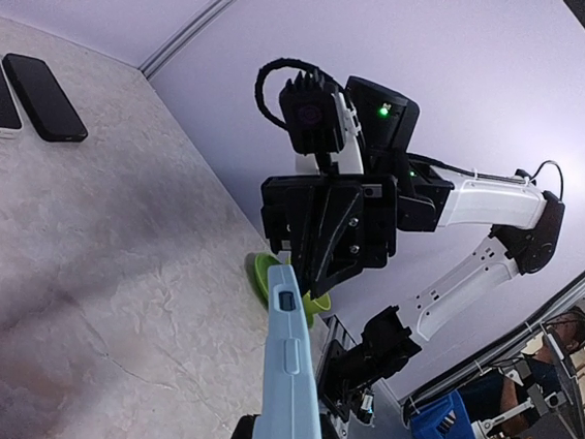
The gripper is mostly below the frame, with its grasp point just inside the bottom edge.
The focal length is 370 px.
Please find the distance between the phone seen at 55,119 and the gripper's fingertips. Use mm. Return JSON.
=> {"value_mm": 405}
